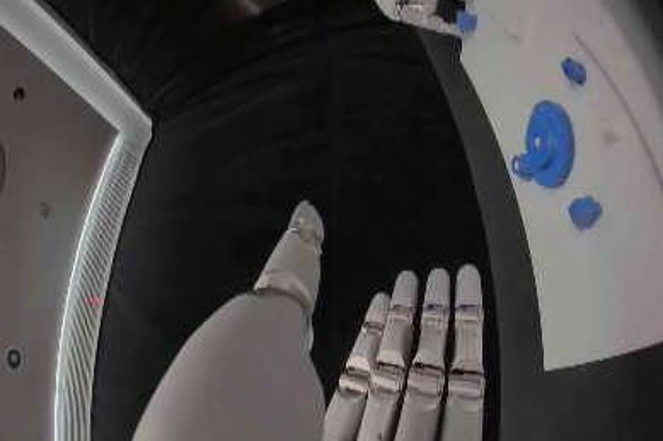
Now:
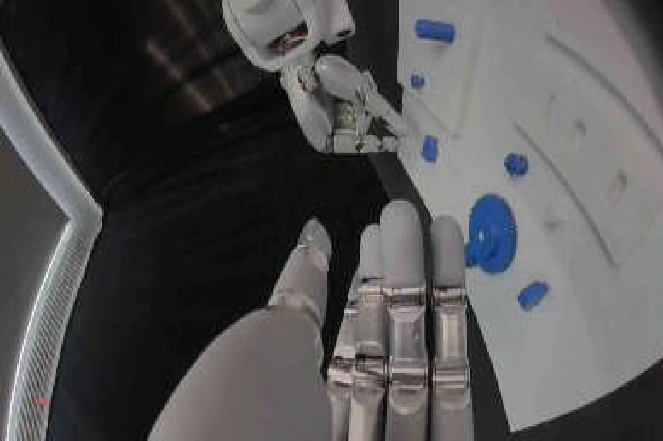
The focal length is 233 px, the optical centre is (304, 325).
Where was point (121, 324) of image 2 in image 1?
[173, 225]
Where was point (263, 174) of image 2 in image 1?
[318, 76]
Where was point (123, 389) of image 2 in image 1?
[173, 284]
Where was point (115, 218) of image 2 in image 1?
[165, 126]
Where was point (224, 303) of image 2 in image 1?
[274, 202]
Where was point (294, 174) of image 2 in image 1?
[351, 77]
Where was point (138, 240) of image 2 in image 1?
[189, 145]
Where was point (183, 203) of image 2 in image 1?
[234, 106]
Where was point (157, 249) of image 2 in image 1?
[208, 152]
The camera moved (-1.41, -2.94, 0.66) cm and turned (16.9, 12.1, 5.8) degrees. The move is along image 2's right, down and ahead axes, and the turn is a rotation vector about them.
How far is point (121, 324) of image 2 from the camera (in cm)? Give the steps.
In image 1: (173, 225)
Lens distortion: too large to triangulate
Depth ~ 85.7 cm
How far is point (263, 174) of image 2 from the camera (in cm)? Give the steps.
In image 1: (318, 76)
Lens distortion: too large to triangulate
Depth ~ 96.2 cm
